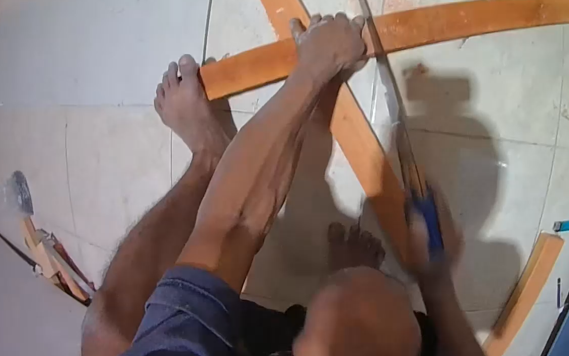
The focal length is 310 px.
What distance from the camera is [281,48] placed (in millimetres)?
482

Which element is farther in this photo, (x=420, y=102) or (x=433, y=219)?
(x=420, y=102)

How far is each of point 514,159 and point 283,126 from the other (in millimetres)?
470

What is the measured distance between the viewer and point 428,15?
1.360 feet

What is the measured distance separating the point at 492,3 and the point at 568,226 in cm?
51.5

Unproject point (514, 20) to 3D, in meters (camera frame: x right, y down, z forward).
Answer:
(0.397, -0.275, 0.385)

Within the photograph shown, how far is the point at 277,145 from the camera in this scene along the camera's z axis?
1.061 feet

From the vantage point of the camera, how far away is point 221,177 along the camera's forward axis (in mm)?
305

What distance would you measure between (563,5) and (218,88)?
2.257ft

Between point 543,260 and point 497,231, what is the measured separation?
0.448ft

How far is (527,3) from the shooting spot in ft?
1.205

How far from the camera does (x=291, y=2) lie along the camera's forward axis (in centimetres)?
48.2

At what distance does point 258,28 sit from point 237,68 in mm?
112

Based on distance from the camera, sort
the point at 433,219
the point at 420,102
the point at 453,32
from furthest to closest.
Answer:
the point at 420,102, the point at 453,32, the point at 433,219

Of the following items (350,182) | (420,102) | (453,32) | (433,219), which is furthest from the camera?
(350,182)

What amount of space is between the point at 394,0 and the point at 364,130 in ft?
0.819

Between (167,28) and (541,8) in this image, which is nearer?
(541,8)

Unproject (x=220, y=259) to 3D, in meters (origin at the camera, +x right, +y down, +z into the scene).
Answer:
(-0.054, 0.067, 0.248)

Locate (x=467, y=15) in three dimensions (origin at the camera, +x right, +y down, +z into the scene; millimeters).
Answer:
(295, -269, 399)

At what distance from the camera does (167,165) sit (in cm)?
63.9

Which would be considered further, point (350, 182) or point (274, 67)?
point (350, 182)

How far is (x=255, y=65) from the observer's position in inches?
19.12

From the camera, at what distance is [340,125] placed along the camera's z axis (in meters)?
0.508
